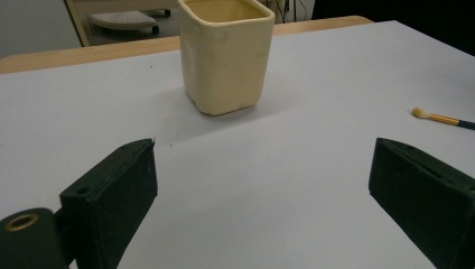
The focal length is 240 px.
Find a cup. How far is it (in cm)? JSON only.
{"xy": [225, 53], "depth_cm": 22.8}
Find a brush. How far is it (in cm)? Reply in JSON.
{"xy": [443, 118], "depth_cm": 31.6}
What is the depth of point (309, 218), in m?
0.21
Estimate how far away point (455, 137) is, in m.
0.30
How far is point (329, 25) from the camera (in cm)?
58.7
